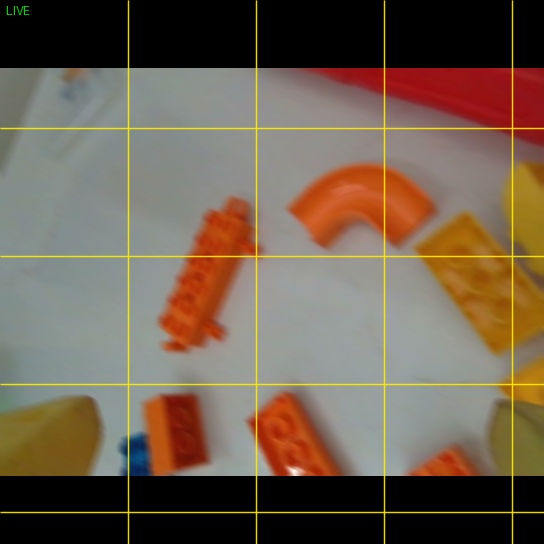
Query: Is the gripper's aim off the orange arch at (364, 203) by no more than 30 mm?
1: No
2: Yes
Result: 1
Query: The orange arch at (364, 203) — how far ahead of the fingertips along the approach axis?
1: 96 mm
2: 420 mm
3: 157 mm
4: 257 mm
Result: 3
